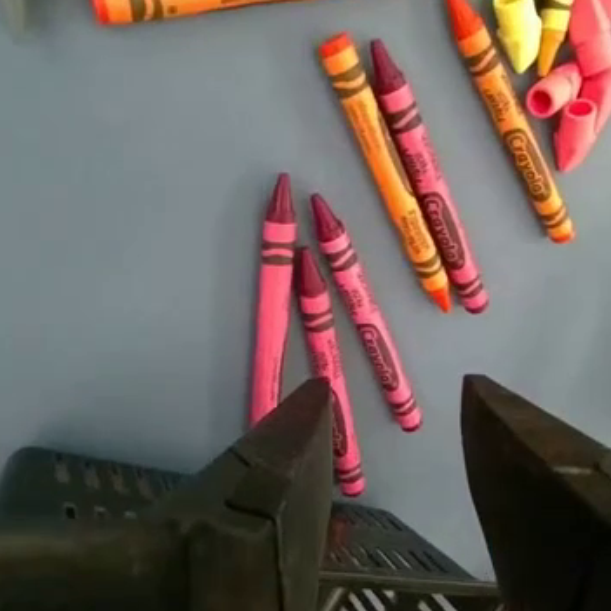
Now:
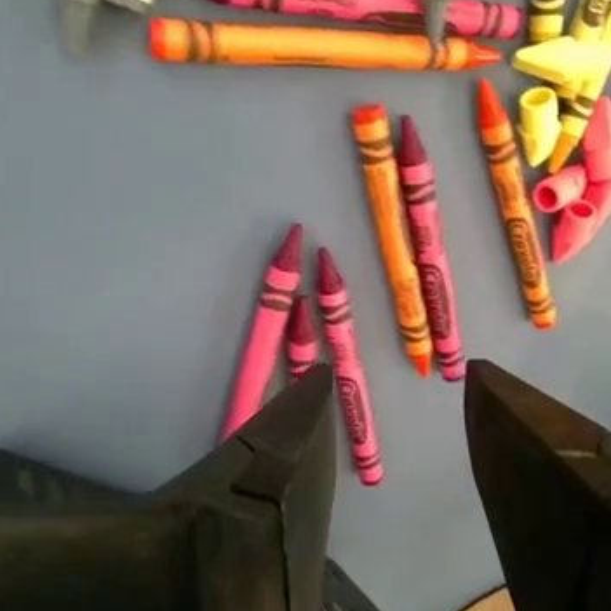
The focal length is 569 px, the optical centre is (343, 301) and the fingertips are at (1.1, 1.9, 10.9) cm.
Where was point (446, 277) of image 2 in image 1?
[449, 204]
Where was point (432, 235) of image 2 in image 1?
[426, 162]
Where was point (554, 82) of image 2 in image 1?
out of view
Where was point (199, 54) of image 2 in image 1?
[145, 10]
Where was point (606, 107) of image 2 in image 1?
out of view
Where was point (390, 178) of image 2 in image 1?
[370, 108]
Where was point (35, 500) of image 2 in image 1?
[76, 489]
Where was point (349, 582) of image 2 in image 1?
[405, 529]
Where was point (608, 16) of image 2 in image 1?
out of view
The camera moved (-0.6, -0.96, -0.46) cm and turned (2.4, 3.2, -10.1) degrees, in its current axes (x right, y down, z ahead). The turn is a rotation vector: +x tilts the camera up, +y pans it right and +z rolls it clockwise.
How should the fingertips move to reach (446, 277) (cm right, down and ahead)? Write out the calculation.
Match in image 1: (449, 204)
Lens distortion: small
With the camera's turn undone = (449, 204) rotated by (-2.4, -3.2, 10.1) degrees = (429, 246)
Shift in y = 246 - 277 = -31 px
Pixels from centre = 246 - 301 = -55 px
Depth = (focal length · move down - pixels from centre · move ahead) / shift = (569 · (-0.96) - (-55) · (-0.46)) / (-31) = (-546.24 - 25.3) / (-31) = -571.54 / (-31) = 18.4 cm
Right of the camera = (x - centre x) · depth / focal length = (446 - 343) · 18.4 / 569 = 3.3 cm
Down from the camera = (y - centre y) · depth / focal length = (277 - 301) · 18.4 / 569 = -0.8 cm
Offset = (right, down, depth) - fingertips = (3.3, -0.8, 18.4) - (1.1, 1.9, 10.9) = (2.2, -2.7, 7.5) cm
Between the fingers? no
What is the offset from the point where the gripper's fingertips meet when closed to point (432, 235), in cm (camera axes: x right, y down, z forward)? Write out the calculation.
Match in image 1: (426, 162)
Lens distortion: small
With the camera's turn undone = (426, 162) rotated by (-2.4, -3.2, 10.1) degrees = (414, 201)
Shift in y = 201 - 235 = -34 px
Pixels from centre = 201 - 301 = -100 px
Depth = (focal length · move down - pixels from centre · move ahead) / shift = (569 · (-0.96) - (-100) · (-0.46)) / (-34) = (-546.24 - 46) / (-34) = -592.24 / (-34) = 17.4 cm
Right of the camera = (x - centre x) · depth / focal length = (432 - 343) · 17.4 / 569 = 2.7 cm
Down from the camera = (y - centre y) · depth / focal length = (235 - 301) · 17.4 / 569 = -2.0 cm
Offset = (right, down, depth) - fingertips = (2.7, -2.0, 17.4) - (1.1, 1.9, 10.9) = (1.6, -3.9, 6.5) cm
Between the fingers? no
